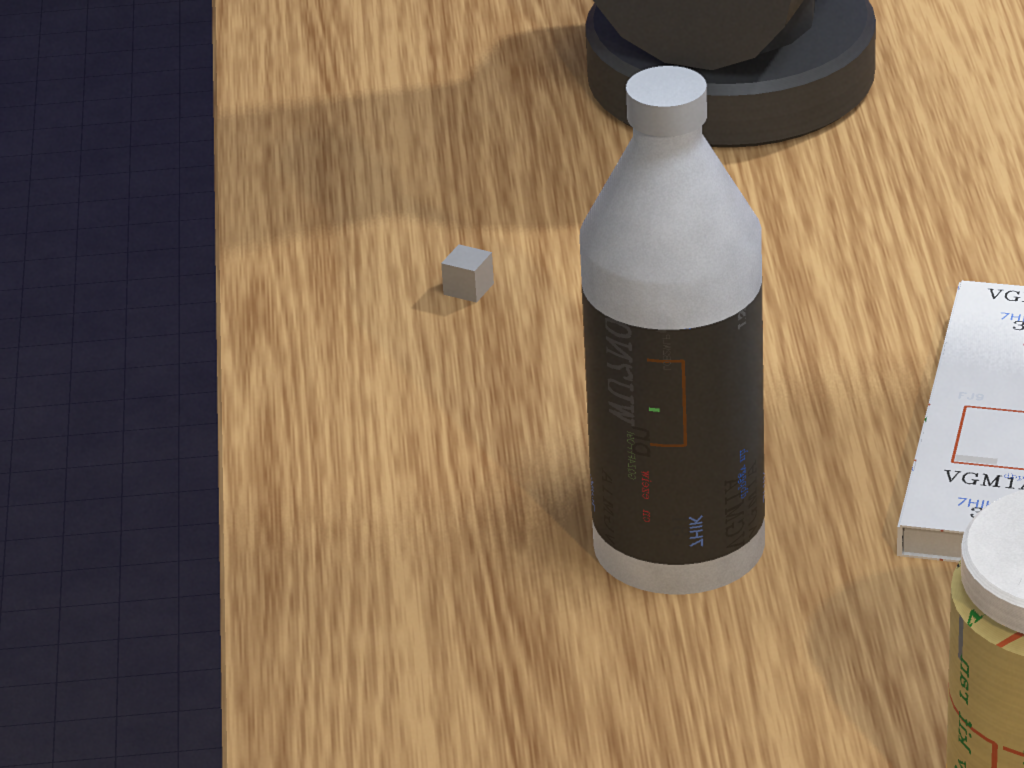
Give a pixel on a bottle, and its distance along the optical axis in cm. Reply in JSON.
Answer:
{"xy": [673, 352], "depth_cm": 136.2}

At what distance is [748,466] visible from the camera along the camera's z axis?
55.47 inches

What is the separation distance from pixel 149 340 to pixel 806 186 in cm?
167.9

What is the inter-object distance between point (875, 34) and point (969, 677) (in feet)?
1.83

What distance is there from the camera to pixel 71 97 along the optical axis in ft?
12.01

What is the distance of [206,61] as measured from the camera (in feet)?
12.17

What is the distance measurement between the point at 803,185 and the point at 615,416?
0.32 metres

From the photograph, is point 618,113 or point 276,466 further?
point 618,113

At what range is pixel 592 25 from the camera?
5.718 ft

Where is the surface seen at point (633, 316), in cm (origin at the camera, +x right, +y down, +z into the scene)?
(4.6, -2.6, 135.7)

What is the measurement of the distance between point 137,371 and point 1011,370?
1.81 metres

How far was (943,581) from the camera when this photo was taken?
1.43 metres

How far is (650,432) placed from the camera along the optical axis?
54.52 inches

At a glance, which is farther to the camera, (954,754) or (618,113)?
(618,113)

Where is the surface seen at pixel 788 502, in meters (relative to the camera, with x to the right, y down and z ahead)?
(0.114, 0.049, 1.475)

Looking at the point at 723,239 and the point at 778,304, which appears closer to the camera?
the point at 723,239

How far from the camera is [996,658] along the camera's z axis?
1238mm

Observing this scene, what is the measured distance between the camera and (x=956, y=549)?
4.710ft
